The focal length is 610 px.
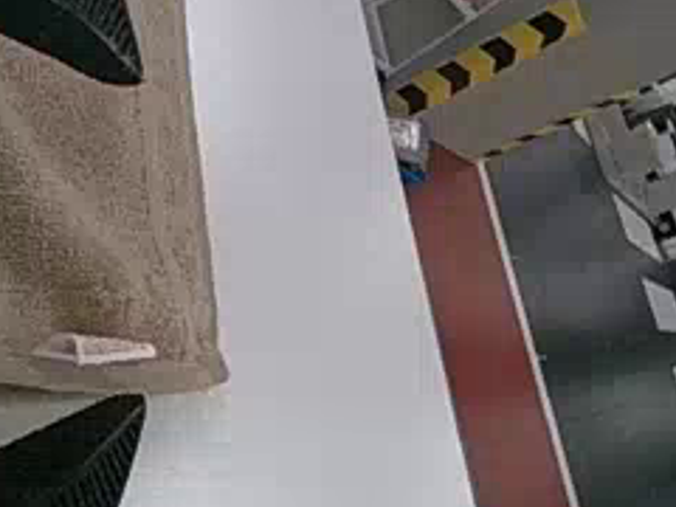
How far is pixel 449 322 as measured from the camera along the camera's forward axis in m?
2.331

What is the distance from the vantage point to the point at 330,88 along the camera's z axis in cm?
43.5

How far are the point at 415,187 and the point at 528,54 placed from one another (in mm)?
687

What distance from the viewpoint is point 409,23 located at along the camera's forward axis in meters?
2.348

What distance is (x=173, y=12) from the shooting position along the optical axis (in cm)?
30.6

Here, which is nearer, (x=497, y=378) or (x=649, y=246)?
(x=497, y=378)

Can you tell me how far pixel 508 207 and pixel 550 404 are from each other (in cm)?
109.3

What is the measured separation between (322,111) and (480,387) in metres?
2.144

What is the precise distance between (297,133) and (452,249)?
7.438 ft

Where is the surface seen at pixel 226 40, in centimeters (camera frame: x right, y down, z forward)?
(-6.4, -12.4, 35.8)

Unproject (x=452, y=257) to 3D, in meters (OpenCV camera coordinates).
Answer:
(0.486, 0.017, 2.562)

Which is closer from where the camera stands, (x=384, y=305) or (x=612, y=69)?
(x=384, y=305)

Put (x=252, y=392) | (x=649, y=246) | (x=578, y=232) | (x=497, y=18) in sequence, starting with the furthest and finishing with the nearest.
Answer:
(x=649, y=246) → (x=578, y=232) → (x=497, y=18) → (x=252, y=392)

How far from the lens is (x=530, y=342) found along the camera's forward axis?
296.8 centimetres

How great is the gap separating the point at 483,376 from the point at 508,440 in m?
0.283

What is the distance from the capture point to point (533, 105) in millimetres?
2514

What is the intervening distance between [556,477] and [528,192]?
1802 mm

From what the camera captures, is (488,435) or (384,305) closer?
(384,305)

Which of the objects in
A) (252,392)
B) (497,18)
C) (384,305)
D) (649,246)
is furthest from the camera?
(649,246)

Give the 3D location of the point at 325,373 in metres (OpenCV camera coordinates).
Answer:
(-0.006, 0.064, 0.329)

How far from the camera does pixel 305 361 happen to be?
12.60 inches

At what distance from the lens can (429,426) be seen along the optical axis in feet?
1.272

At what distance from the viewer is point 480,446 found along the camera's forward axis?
2235 millimetres
